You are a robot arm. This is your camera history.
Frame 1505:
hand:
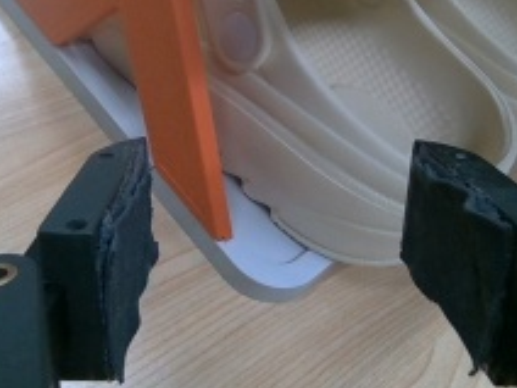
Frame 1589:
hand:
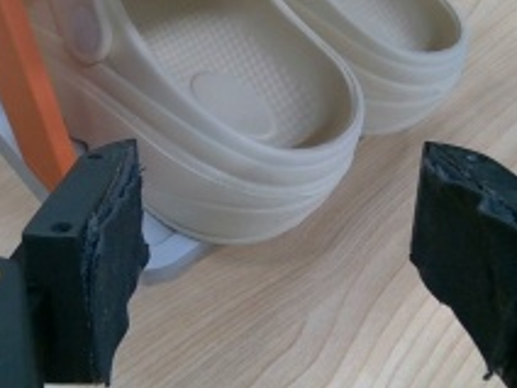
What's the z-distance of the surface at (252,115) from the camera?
204 millimetres
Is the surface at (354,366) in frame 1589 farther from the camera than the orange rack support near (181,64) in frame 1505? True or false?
true
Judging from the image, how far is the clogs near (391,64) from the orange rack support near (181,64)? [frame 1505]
98 millimetres
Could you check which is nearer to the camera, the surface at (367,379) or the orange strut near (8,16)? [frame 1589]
the orange strut near (8,16)
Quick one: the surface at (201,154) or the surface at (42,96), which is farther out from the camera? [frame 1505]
the surface at (42,96)
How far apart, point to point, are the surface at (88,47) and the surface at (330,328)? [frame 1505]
149 millimetres
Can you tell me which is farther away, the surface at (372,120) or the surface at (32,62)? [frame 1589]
the surface at (372,120)
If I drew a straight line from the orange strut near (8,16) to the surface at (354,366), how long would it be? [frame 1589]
173 millimetres
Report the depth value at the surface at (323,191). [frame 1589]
191 millimetres
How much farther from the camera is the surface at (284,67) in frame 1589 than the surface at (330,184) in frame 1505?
45 millimetres
